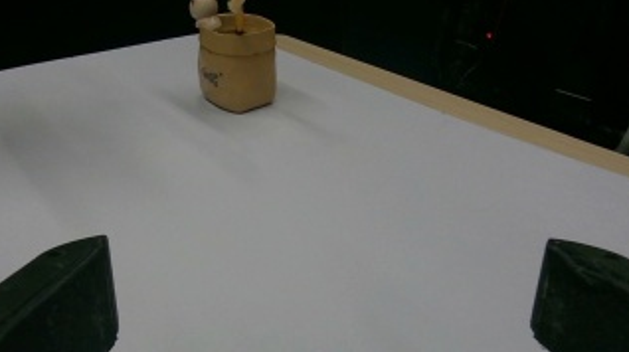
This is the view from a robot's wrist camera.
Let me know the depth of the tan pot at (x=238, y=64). 40.1 centimeters
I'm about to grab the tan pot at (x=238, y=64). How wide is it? 7.4 centimeters
